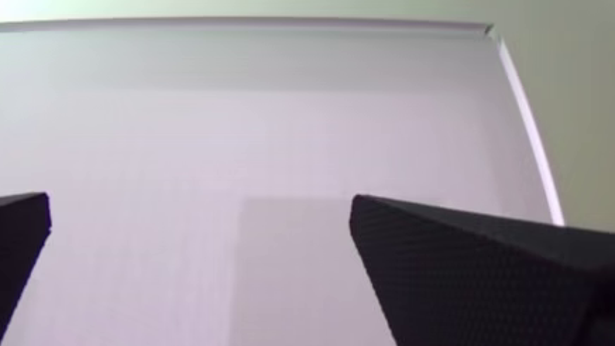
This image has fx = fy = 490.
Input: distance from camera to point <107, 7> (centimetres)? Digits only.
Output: 107.8
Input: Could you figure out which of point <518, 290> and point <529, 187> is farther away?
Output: point <529, 187>
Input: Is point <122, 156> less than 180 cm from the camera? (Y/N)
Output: Y.
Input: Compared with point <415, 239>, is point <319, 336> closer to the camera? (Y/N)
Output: N.
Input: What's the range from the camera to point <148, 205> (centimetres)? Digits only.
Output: 83.2
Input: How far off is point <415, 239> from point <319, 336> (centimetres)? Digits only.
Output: 69.6
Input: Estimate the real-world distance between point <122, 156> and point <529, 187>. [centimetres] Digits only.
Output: 80.8
